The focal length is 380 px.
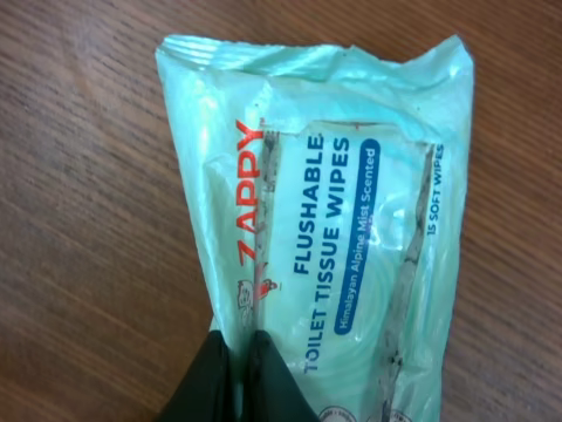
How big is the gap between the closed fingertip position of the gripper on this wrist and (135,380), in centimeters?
4.6

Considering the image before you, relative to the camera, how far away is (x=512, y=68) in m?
0.127

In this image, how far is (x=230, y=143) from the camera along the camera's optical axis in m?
0.091

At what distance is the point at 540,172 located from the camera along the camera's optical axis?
12.8 centimetres

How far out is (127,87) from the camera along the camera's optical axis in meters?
0.115

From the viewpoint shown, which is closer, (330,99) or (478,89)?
(330,99)

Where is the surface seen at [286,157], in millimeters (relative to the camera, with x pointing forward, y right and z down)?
(91, 1, -13)

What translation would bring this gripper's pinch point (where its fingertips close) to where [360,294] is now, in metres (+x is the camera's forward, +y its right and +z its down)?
(0.002, 0.030, -0.014)

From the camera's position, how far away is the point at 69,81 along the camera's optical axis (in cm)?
11.3

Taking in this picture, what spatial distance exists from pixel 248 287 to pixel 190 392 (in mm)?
32

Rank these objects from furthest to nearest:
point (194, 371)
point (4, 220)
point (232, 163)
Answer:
point (4, 220) > point (232, 163) > point (194, 371)

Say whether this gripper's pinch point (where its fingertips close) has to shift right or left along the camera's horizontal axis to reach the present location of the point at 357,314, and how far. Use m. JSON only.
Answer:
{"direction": "right", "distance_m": 0.029}

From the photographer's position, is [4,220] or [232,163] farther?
[4,220]

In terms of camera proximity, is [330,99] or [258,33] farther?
[258,33]

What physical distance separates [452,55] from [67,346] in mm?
145

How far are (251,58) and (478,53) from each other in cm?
7.6

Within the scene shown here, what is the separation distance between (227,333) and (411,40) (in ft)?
0.343

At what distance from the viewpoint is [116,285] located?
115mm

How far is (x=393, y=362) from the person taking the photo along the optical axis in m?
0.099

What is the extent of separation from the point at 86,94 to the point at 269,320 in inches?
3.51

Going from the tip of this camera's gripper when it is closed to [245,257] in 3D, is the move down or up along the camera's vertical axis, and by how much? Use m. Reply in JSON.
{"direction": "up", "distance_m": 0.023}

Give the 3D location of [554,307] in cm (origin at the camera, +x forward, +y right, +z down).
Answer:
(12.9, 8.6, 3.0)

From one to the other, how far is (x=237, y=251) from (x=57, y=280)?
65 millimetres

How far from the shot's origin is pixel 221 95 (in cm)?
9.2

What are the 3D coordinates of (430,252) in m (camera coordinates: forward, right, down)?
(0.100, 0.037, 0.010)

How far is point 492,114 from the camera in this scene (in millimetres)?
126

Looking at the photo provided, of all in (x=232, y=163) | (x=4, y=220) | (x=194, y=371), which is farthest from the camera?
(x=4, y=220)
